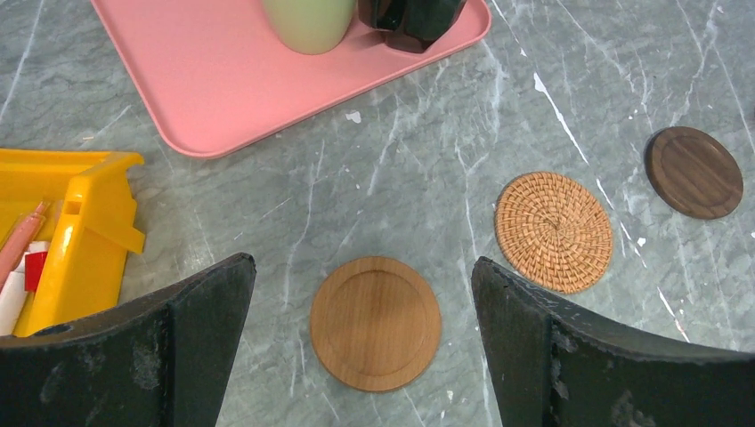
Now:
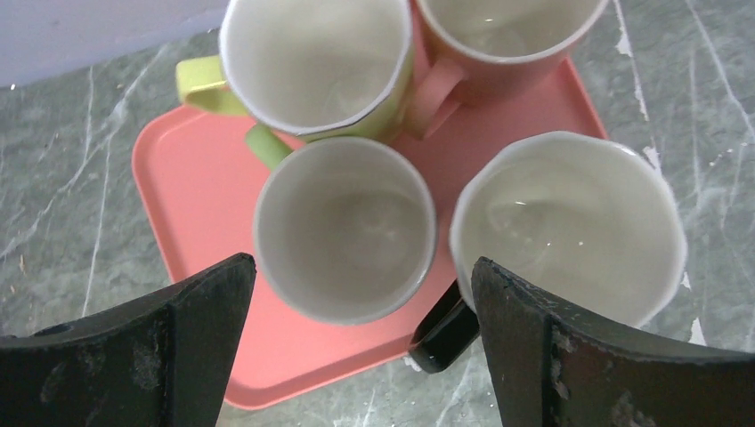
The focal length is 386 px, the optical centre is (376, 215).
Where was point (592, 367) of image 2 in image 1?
on the gripper
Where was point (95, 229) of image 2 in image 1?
[25, 40]
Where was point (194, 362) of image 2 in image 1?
on the gripper
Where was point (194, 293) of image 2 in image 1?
on the gripper
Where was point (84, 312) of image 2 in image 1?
[2, 111]
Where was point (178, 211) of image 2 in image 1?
[126, 20]
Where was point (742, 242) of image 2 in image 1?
[544, 30]
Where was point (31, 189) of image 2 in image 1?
out of view
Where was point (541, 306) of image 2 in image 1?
on the gripper
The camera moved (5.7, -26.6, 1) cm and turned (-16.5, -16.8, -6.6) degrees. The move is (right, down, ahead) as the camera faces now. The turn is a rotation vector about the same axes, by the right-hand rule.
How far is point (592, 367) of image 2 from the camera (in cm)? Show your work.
In image 1: it moves with the camera, so can't triangulate
Estimated depth: about 6.5 cm
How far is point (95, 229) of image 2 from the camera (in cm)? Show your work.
In image 1: (25, 40)
Lens distortion: small
Without the rotation = (25, 40) rotated by (16.5, 16.8, 6.6) degrees = (176, -99)
Parallax in y = -99 - 229 = -328 px
Pixels from centre = -99 - 215 = -314 px
Depth = (focal length * move down - pixels from centre * move ahead) / parallax = (386 * (-26.6) - (-314) * 1) / (-328) = (-10267.6 - (-314)) / (-328) = -9953.6 / (-328) = 30.3 cm
